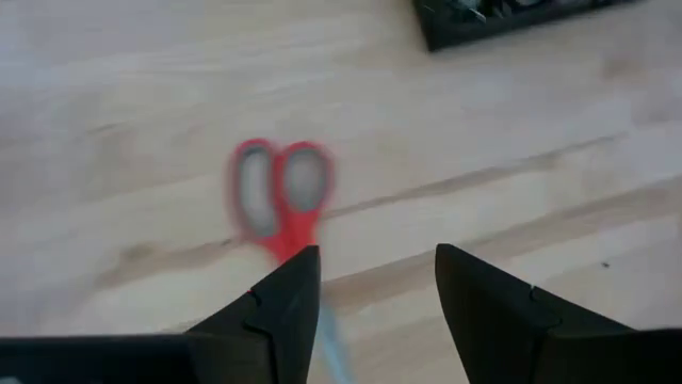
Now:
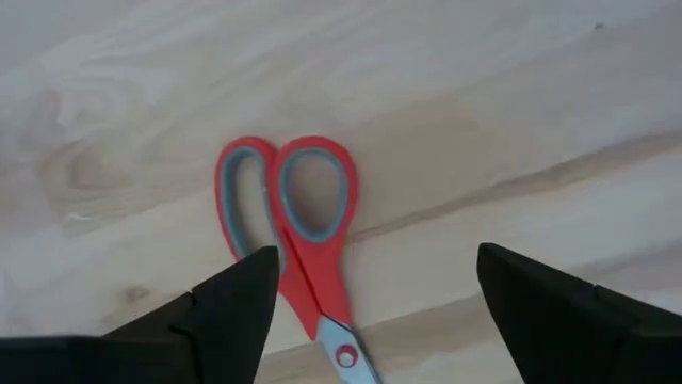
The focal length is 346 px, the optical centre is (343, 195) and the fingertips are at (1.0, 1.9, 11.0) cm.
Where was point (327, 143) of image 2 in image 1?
[319, 148]
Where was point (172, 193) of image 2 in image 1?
[189, 172]
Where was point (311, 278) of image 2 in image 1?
[293, 238]
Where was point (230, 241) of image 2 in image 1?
[238, 212]
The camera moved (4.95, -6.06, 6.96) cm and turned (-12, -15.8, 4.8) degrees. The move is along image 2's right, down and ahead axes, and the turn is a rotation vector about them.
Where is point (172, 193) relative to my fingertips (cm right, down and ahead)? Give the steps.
Match in image 1: (189, 172)
Lens distortion: small
Corrected for the turn = (189, 172) rotated by (12, 15.8, -4.8) degrees = (286, 110)
Parallax in x = 286 - 172 = 114 px
Pixels from centre = 286 - 343 = -57 px
Depth = (focal length * move right - pixels from centre * move ahead) / parallax = (346 * 4.95 - (-57) * 6.96) / 114 = (1712.7 - (-396.72)) / 114 = 2109.42 / 114 = 18.5 cm
Right of the camera = (x - centre x) * depth / focal length = (172 - 343) * 18.5 / 346 = -9.1 cm
Down from the camera = (y - centre y) * depth / focal length = (193 - 195) * 18.5 / 346 = -0.1 cm
From the fingertips = (right, down, depth) - fingertips = (-9.1, -0.1, 18.5) - (1.0, 1.9, 11.0) = (-10.1, -2.0, 7.5) cm
Would closing now pinch that exact spot? no
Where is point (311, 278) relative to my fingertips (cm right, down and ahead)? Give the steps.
Match in image 1: (293, 238)
Lens distortion: small
Corrected for the turn = (293, 238) rotated by (12, 15.8, -4.8) degrees = (390, 165)
Parallax in y = 165 - 278 = -113 px
Pixels from centre = 165 - 195 = -30 px
Depth = (focal length * move down - pixels from centre * move ahead) / parallax = (346 * (-6.06) - (-30) * 6.96) / (-113) = (-2096.76 - (-208.8)) / (-113) = -1887.96 / (-113) = 16.7 cm
Right of the camera = (x - centre x) * depth / focal length = (311 - 343) * 16.7 / 346 = -1.5 cm
Down from the camera = (y - centre y) * depth / focal length = (278 - 195) * 16.7 / 346 = 4.0 cm
From the fingertips = (right, down, depth) - fingertips = (-1.5, 4.0, 16.7) - (1.0, 1.9, 11.0) = (-2.5, 2.1, 5.7) cm
Would closing now pinch that exact spot? no
